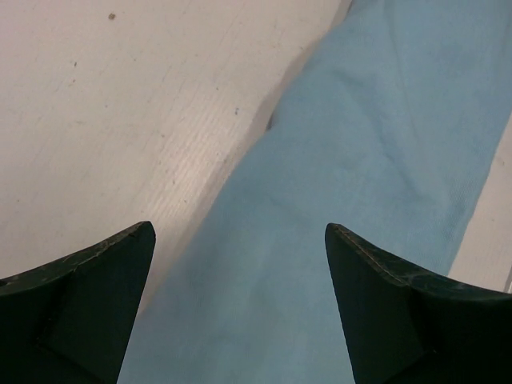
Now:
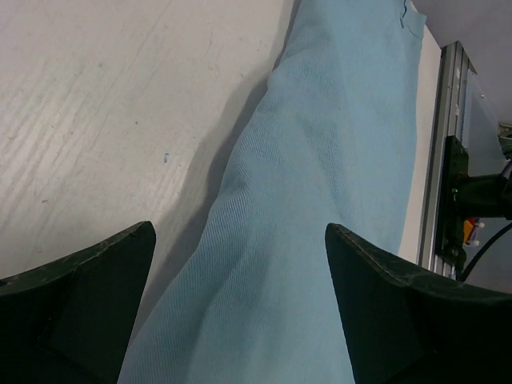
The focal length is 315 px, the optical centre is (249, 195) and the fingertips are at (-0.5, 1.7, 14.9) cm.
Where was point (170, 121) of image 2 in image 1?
[241, 86]
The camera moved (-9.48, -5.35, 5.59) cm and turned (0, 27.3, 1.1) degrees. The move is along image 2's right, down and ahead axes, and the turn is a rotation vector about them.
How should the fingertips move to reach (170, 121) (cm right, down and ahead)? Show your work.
Match in image 1: (241, 86)
Lens distortion: small
Corrected for the turn = (241, 86) rotated by (0, -27.3, -1.1) degrees = (74, 72)
Parallax in x = 74 - 170 = -96 px
Pixels from centre = 74 - 249 = -175 px
Depth = (focal length * move right - pixels from centre * move ahead) / parallax = (315 * (-9.48) - (-175) * 5.59) / (-96) = (-2986.2 - (-978.25)) / (-96) = -2007.95 / (-96) = 20.9 cm
Right of the camera = (x - centre x) * depth / focal length = (170 - 249) * 20.9 / 315 = -5.2 cm
Down from the camera = (y - centre y) * depth / focal length = (121 - 195) * 20.9 / 315 = -4.9 cm
Offset = (right, down, depth) - fingertips = (-5.2, -4.9, 20.9) - (-0.5, 1.7, 14.9) = (-4.7, -6.6, 6.0) cm
If I closed now, would that point be between the fingertips? no
